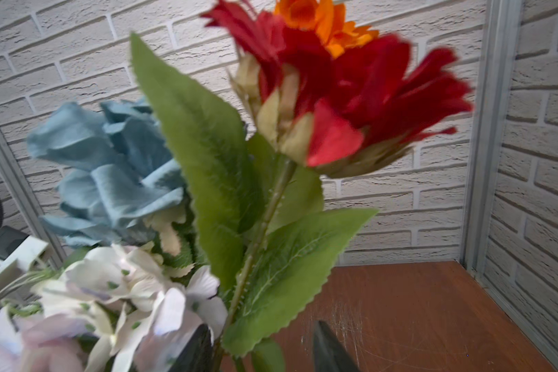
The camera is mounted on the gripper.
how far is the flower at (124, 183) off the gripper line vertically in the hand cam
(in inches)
2 inches up
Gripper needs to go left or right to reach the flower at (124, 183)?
Left
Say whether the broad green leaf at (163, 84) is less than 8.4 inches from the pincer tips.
Yep
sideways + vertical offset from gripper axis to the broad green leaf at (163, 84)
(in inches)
1 inch left / 3 inches up
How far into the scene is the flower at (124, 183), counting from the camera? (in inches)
4 inches
